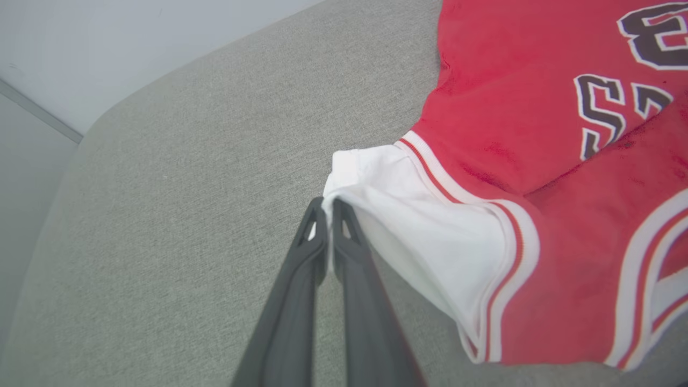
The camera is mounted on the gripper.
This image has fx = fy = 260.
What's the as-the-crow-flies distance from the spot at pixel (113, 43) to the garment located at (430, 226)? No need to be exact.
69 cm
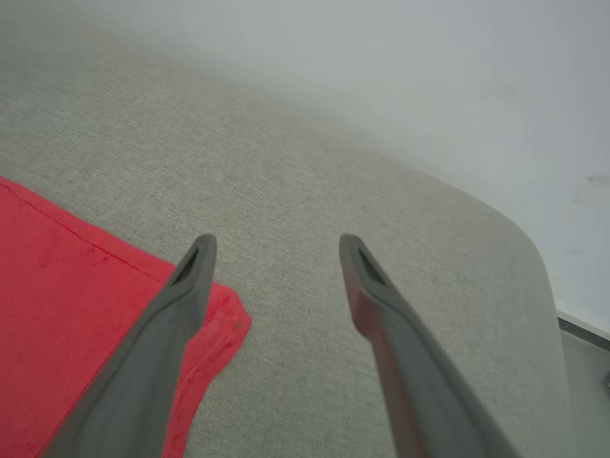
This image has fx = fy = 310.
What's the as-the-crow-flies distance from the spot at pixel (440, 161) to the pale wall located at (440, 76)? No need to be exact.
14 cm
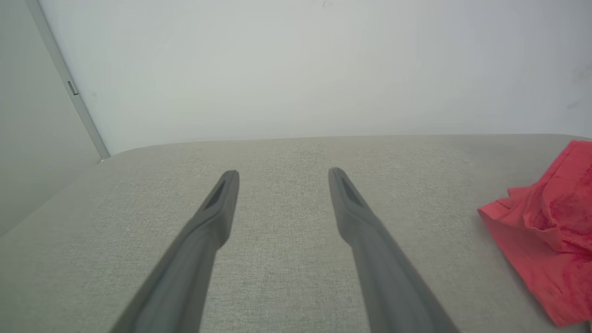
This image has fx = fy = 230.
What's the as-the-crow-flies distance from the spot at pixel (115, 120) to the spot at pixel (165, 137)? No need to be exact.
15 cm
